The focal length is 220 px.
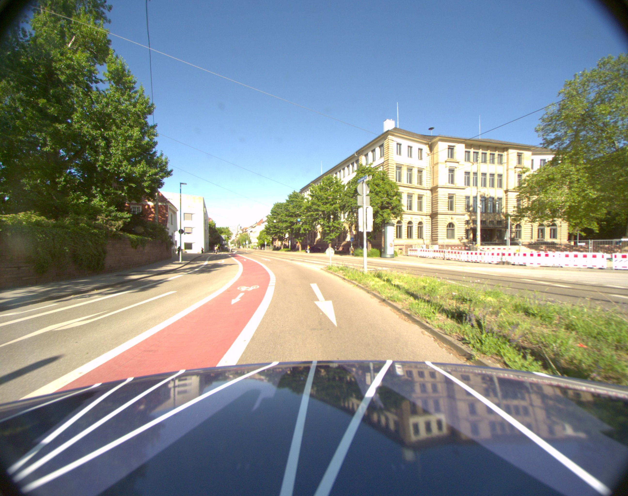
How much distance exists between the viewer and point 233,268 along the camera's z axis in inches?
703

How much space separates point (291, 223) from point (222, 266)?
114 feet

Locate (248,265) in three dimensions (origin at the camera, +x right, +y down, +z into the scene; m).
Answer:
(-6.19, 1.38, 20.40)

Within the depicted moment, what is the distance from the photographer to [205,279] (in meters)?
12.4

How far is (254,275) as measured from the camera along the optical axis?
13500 mm

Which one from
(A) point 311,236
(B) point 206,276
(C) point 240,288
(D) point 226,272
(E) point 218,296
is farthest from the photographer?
(A) point 311,236

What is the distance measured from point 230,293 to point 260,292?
115cm

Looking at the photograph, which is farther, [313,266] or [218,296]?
[313,266]

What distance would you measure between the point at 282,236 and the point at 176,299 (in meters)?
62.6

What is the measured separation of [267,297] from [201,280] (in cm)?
663

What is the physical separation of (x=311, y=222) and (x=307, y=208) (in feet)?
10.6

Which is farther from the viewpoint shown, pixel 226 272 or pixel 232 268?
pixel 232 268

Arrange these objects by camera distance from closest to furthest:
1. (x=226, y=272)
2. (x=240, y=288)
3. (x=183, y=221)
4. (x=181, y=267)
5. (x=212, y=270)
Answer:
1. (x=240, y=288)
2. (x=226, y=272)
3. (x=212, y=270)
4. (x=181, y=267)
5. (x=183, y=221)

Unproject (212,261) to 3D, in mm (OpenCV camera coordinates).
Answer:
(-12246, 1308, 26304)

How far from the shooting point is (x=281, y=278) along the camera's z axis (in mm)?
11668

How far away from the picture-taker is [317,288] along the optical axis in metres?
8.66

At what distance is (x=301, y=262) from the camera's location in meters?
21.6

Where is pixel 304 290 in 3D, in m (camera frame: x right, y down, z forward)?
(-0.39, 1.54, 8.41)

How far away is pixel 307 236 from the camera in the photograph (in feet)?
220

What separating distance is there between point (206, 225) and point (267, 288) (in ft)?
188

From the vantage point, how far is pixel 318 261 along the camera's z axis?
23.1 m

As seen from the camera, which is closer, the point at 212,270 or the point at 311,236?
the point at 212,270

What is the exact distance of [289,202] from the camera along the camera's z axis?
56506 millimetres
